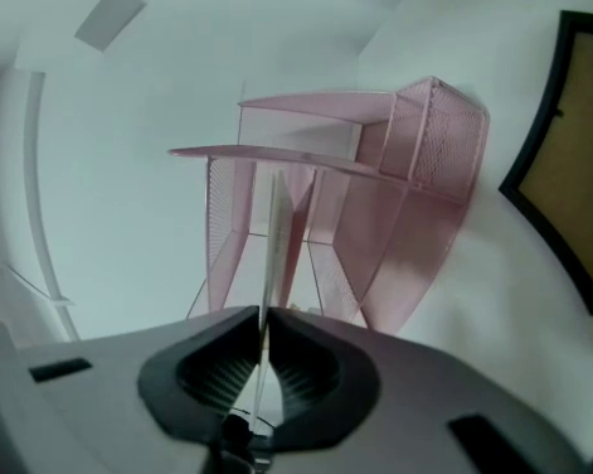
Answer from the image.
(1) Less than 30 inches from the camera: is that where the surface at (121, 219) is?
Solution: yes
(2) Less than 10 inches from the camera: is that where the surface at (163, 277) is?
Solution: no
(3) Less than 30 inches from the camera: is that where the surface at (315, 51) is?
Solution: yes
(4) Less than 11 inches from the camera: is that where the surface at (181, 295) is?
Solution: no
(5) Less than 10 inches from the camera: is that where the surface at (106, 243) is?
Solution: no
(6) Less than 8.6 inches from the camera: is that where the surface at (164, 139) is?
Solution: no
